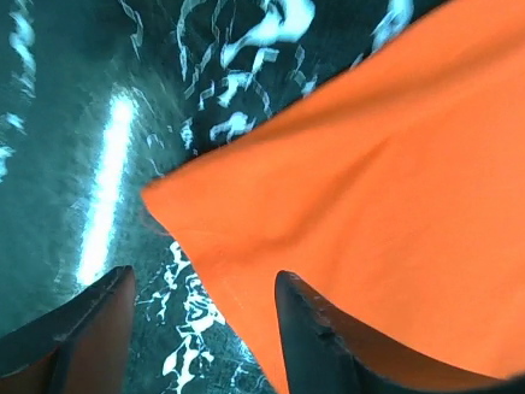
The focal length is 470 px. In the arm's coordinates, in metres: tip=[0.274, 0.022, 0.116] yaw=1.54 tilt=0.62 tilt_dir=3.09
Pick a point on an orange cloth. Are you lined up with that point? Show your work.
Orange cloth: at (422, 189)
Where the gripper would land, going straight down: (203, 207)
Gap right in the picture ≈ 0.119 m
Gap up in the picture ≈ 0.012 m
Picture right, in the arm's axes = (cos(yaw), sin(yaw)) = (cos(1.54), sin(1.54)) = (0.031, 1.000)
Picture up, in the arm's axes = (-sin(yaw), cos(yaw)) = (-1.000, 0.031)
Move = gap right × picture right + gap up × picture up = 0.119 × (0.031, 1.000) + 0.012 × (-1.000, 0.031) = (-0.008, 0.119) m
Goal = tip + move = (0.274, 0.022) + (-0.008, 0.119) = (0.266, 0.141) m
Length of the move = √((-0.008)² + 0.119²) = 0.119 m
Lined up (within 0.02 m)? 0.119 ≥ 0.02, so no
